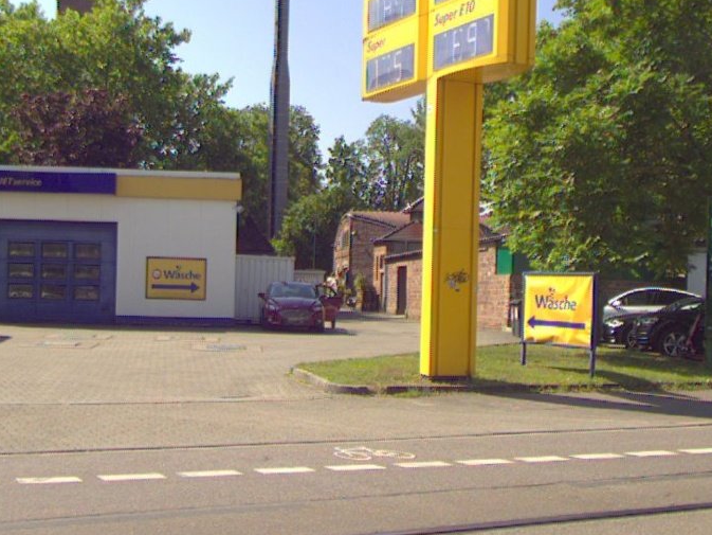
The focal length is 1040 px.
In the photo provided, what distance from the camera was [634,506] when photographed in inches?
303

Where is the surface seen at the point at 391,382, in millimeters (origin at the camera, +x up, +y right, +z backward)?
(-1638, 496, -15423)

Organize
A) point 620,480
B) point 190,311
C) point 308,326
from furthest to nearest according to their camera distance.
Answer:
point 190,311 → point 308,326 → point 620,480

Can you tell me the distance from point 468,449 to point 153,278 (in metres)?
21.8

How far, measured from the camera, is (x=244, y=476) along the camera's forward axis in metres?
8.27

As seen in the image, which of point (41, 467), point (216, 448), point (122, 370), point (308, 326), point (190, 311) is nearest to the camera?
point (41, 467)

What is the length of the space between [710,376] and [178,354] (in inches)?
371

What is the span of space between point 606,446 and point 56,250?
75.7ft

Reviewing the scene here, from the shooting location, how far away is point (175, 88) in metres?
53.9

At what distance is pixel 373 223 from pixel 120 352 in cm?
5106

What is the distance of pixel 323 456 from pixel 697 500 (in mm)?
3186

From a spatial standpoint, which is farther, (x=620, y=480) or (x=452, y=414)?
(x=452, y=414)

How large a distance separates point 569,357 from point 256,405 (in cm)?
803

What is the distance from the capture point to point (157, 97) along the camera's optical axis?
5262 centimetres

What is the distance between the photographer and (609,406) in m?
14.8

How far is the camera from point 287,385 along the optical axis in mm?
15207

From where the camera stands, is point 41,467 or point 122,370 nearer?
point 41,467

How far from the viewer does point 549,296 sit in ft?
60.9

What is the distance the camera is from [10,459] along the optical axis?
8.74 meters

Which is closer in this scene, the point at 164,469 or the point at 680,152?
the point at 164,469

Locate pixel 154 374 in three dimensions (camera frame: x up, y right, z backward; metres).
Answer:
(-1.63, -3.20, -16.23)

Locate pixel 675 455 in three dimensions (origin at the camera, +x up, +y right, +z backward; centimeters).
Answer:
(-172, 299, -1024)

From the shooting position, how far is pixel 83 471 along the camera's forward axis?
8.12 m
